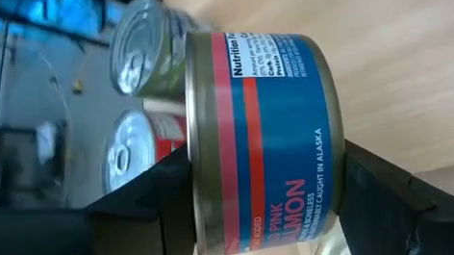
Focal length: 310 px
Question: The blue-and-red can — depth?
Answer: Around 8.5cm

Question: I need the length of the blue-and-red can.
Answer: Around 6.8cm

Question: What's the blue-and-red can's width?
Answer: Around 4.4cm

